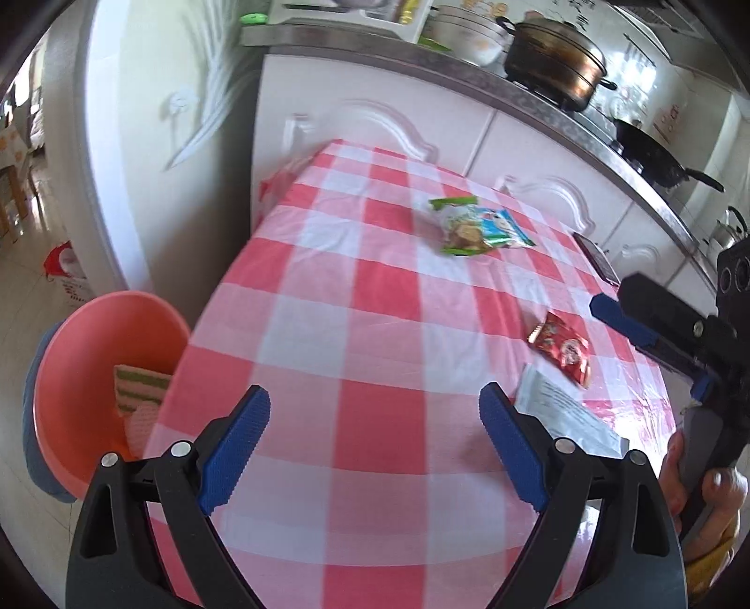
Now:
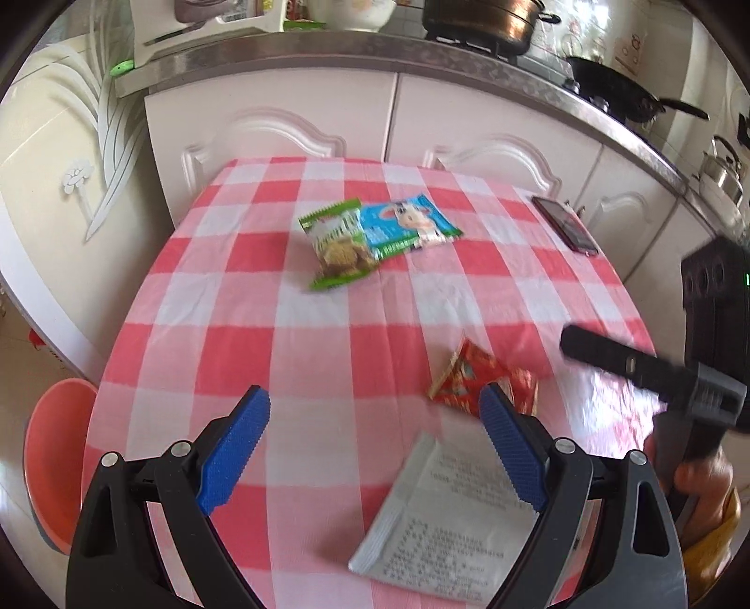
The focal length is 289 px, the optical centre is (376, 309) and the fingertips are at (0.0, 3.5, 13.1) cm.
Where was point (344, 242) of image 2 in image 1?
[472, 224]
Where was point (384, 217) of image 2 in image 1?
[485, 217]
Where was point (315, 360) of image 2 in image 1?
[453, 302]
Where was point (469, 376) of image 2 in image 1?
[555, 332]
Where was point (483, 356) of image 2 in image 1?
[560, 322]
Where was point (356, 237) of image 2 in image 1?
[479, 224]
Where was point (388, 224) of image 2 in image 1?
[489, 223]
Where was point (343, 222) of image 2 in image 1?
[469, 211]
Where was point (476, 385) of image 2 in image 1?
[558, 340]
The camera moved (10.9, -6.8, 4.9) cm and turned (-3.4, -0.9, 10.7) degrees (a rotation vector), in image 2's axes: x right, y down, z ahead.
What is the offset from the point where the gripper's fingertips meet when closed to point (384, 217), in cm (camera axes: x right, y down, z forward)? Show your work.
In image 1: (485, 217)
Lens distortion: too large to triangulate
Estimated depth: about 27.6 cm
Right of the camera: about 0.8 cm
Down from the camera: about -9.2 cm
Offset = (right, down, depth) - fingertips = (0.8, -9.2, 27.6) - (0.0, 3.5, 13.1) = (0.8, -12.7, 14.5) cm
Between the fingers? no
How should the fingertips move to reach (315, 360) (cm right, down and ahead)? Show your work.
In image 1: (453, 302)
Lens distortion: small
With the camera's turn undone = (453, 302) rotated by (3.4, 0.9, -10.7) degrees = (454, 270)
Parallax in x = 454 - 315 = 139 px
Pixels from centre = 454 - 376 = 78 px
Depth = (focal length * move right - pixels from centre * move ahead) / parallax = (289 * 10.9 - 78 * 4.9) / 139 = (3150.1 - 382.2) / 139 = 2767.9 / 139 = 19.9 cm
Right of the camera = (x - centre x) * depth / focal length = (315 - 376) * 19.9 / 289 = -4.2 cm
Down from the camera = (y - centre y) * depth / focal length = (360 - 309) * 19.9 / 289 = 3.5 cm
Offset = (right, down, depth) - fingertips = (-4.2, 3.5, 19.9) - (0.0, 3.5, 13.1) = (-4.2, 0.0, 6.8) cm
Between the fingers? no
